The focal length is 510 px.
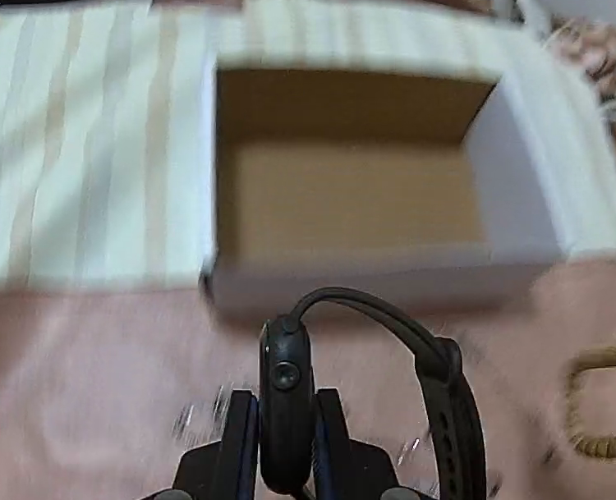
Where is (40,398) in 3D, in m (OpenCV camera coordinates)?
(-0.142, 0.079, 0.234)

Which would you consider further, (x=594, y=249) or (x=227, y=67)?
(x=594, y=249)

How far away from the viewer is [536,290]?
307mm

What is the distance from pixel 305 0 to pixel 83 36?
0.184 m

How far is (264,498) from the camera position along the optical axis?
234 mm

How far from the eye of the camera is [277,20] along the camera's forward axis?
0.371 metres

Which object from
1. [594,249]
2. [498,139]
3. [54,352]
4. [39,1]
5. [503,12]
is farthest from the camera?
[39,1]

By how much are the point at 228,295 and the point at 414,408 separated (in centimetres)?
12.0

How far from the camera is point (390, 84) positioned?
28.5 centimetres

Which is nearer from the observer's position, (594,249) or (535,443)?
(535,443)

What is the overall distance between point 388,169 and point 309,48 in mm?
118

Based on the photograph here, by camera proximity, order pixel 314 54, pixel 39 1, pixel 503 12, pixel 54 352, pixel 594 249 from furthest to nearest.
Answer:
pixel 39 1
pixel 503 12
pixel 314 54
pixel 594 249
pixel 54 352

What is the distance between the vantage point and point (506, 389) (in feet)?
0.905

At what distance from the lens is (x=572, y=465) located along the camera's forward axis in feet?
0.856

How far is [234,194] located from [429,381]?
201 mm

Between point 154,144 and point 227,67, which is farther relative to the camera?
point 154,144

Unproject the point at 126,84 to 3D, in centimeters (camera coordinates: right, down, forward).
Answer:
(-12.5, -11.6, 32.1)

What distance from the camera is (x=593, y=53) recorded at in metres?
0.654

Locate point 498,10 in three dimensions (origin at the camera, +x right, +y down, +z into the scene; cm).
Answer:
(35.9, -44.9, 82.0)

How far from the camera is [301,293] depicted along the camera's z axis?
0.249 m

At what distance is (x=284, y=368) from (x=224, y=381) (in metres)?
0.164

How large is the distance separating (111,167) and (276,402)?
233mm

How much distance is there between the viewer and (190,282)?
276mm
